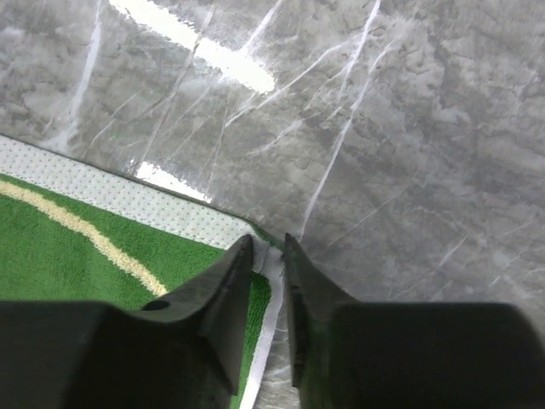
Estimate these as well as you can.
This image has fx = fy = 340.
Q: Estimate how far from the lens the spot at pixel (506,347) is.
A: ~3.1 cm
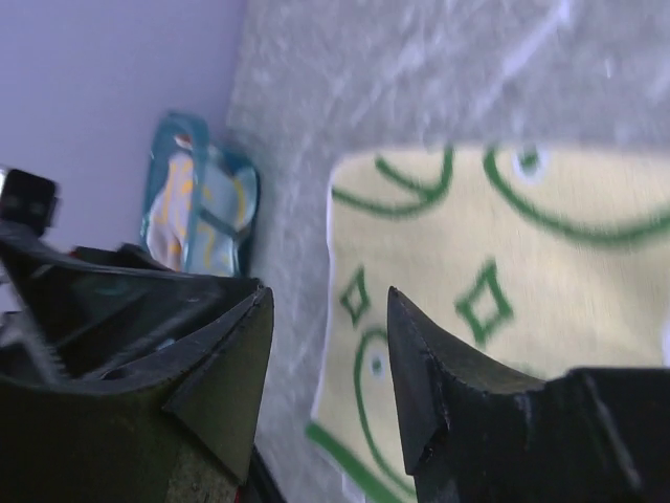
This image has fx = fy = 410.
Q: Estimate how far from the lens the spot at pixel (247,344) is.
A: ~11.0 cm
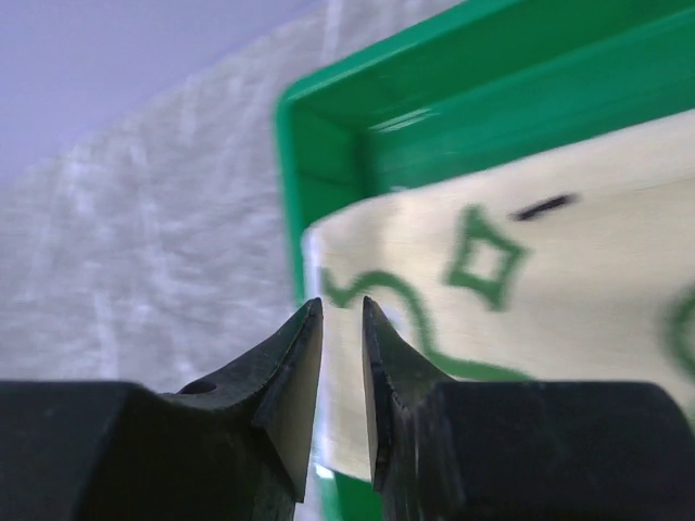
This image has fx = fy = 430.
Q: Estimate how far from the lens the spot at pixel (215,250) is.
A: ~35.3 cm
